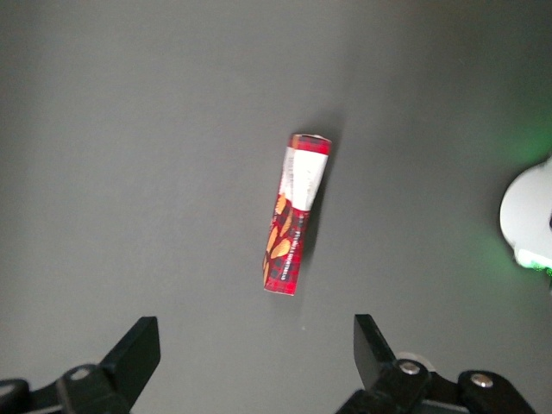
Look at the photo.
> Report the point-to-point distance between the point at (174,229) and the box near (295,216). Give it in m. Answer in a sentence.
The distance is about 0.218m.
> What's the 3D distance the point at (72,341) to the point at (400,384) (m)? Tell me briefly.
Around 0.628m.
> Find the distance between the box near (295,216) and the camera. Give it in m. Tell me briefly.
Estimated at 0.419m.
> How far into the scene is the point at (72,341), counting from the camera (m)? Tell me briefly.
Roughly 0.563m from the viewpoint.
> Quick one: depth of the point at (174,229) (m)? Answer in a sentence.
The camera is 0.531m from the point at (174,229).
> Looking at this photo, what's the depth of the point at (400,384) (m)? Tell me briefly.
0.097m from the camera.
